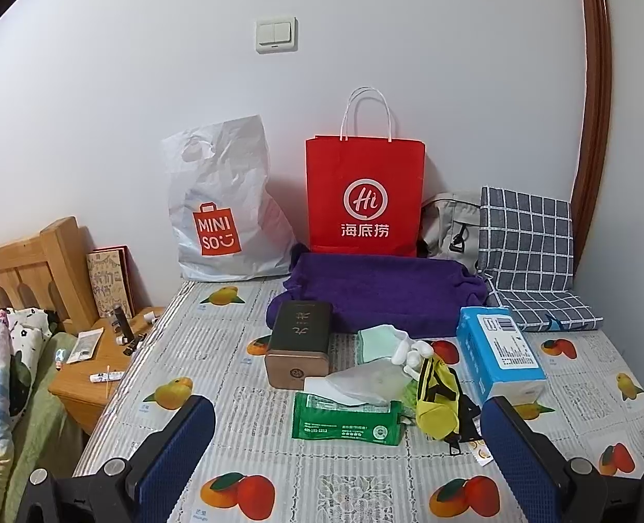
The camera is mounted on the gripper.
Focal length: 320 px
The brown tin box seen at (299, 344) sits 38.7cm from the camera.
Looking at the green tissue pack seen at (347, 418) and the red paper bag seen at (365, 196), what sits nearer the lens is the green tissue pack.
By my estimate, the blue tissue pack seen at (499, 356) is 35.6cm from the camera.
The camera sees the checked cushion seen at (527, 253) at a depth of 56.9cm.
The white plastic bag seen at (224, 207) appears at a camera distance of 53.9cm.
Looking through the camera, the yellow pouch seen at (436, 398) is about 32.5cm away.
Between the purple towel seen at (379, 287) and the pale green cloth seen at (377, 341), the one that lies farther from the camera is the purple towel.
